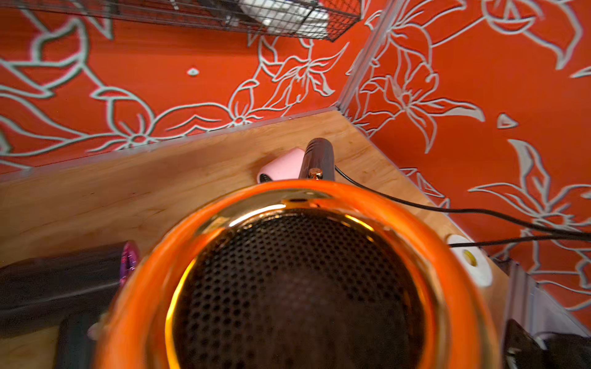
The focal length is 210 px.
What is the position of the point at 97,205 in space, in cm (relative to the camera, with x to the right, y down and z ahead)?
(-32.7, 4.2, 33.5)

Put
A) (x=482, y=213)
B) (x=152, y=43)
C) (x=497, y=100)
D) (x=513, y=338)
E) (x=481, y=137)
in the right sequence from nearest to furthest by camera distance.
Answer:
1. (x=152, y=43)
2. (x=513, y=338)
3. (x=497, y=100)
4. (x=481, y=137)
5. (x=482, y=213)

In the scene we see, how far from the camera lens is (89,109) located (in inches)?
13.63

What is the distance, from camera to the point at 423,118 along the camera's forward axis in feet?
2.212

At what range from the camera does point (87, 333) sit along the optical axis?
0.220 metres

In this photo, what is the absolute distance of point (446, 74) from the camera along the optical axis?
59.8 centimetres

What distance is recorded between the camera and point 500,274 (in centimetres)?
55.9

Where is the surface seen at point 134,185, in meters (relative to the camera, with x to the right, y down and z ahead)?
(-0.298, 0.011, 0.374)

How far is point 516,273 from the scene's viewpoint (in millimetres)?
585

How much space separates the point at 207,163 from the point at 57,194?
0.230m

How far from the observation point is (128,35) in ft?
1.027

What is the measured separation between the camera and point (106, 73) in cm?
32.9

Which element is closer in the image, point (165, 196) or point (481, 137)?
point (165, 196)

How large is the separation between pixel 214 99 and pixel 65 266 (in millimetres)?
370

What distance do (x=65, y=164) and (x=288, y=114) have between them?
53.3 centimetres

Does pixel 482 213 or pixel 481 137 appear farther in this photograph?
pixel 482 213

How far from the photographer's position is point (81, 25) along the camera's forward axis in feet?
0.911

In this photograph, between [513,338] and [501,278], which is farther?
[501,278]

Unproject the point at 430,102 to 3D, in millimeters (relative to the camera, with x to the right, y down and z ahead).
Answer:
(410, -222, 647)

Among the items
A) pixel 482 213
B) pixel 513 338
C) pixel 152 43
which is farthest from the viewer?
pixel 482 213

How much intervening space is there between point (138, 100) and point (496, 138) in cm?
85.3

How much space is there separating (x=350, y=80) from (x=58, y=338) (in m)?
0.877

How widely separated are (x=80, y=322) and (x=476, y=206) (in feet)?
2.917
